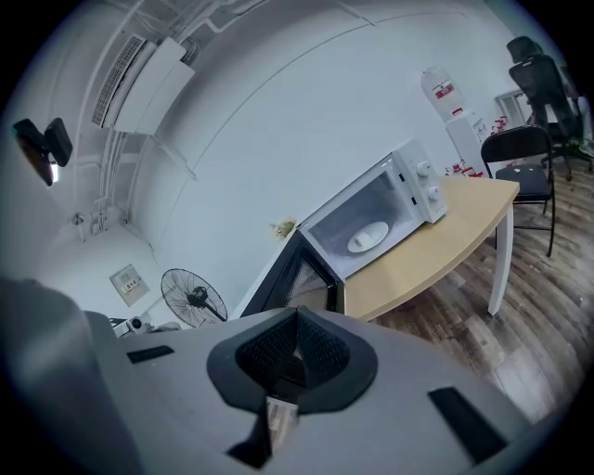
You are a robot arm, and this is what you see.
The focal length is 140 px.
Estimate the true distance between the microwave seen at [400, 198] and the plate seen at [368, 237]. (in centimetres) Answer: 15.5 centimetres
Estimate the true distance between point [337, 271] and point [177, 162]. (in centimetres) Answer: 199.7 centimetres
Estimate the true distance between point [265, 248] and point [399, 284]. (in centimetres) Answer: 126.4 centimetres
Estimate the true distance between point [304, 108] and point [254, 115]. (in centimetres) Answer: 44.6 centimetres
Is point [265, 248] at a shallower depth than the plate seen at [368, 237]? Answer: nope
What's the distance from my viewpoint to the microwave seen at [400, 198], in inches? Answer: 13.5 inches
